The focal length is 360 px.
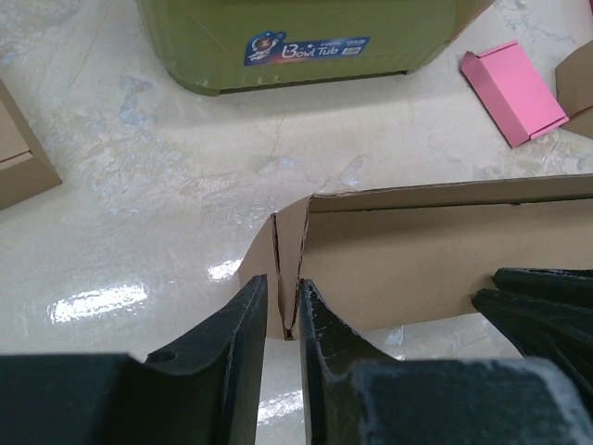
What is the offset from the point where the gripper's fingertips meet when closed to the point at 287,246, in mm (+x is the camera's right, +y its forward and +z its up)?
(2, 14, 15)

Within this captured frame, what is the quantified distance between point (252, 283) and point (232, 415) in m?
0.07

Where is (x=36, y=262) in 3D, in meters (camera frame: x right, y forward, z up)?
(-0.225, 0.302, -0.031)

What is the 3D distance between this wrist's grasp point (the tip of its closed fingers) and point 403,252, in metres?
0.07

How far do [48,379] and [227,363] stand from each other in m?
0.04

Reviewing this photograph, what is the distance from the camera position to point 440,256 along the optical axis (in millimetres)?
193

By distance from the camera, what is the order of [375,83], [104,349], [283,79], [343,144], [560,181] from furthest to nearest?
[375,83] > [343,144] > [283,79] > [104,349] > [560,181]

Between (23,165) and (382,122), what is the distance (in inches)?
13.83

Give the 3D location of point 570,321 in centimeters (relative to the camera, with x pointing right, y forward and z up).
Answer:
(10.6, 14.2, -3.8)

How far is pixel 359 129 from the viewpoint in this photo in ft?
1.37

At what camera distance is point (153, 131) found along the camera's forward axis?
35.5 cm

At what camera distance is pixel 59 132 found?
1.091 ft

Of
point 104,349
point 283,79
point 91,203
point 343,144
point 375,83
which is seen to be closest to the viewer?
point 104,349

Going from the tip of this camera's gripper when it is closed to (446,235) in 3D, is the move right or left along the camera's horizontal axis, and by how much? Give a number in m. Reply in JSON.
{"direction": "right", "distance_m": 0.087}

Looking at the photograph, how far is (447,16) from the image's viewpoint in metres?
0.34

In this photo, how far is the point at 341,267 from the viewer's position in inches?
7.01

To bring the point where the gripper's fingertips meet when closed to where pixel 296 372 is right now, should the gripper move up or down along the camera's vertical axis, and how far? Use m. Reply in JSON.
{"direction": "down", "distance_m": 0.111}

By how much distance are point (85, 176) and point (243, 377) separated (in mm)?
321

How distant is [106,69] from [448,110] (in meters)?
0.40

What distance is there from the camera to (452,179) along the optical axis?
433 mm

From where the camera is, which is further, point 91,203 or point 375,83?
point 375,83

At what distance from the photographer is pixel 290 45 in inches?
12.30

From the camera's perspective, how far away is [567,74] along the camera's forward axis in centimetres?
50.4

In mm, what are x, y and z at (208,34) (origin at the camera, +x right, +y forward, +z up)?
(-73, 277, 147)

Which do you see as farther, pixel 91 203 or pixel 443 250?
pixel 91 203

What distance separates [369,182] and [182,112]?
21.1 cm

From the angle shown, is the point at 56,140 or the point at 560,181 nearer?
the point at 560,181
